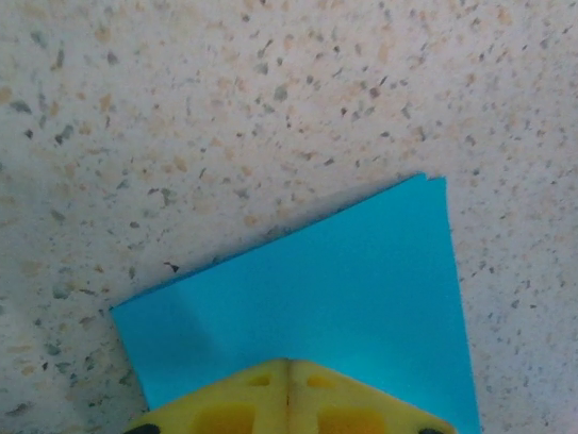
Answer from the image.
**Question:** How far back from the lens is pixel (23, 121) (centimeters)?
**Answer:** 7.5

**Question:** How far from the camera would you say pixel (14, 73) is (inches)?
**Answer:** 2.9

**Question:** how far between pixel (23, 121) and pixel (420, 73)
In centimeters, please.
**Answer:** 10.2

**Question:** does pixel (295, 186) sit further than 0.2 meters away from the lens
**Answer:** No.

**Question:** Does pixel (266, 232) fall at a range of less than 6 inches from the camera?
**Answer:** Yes.

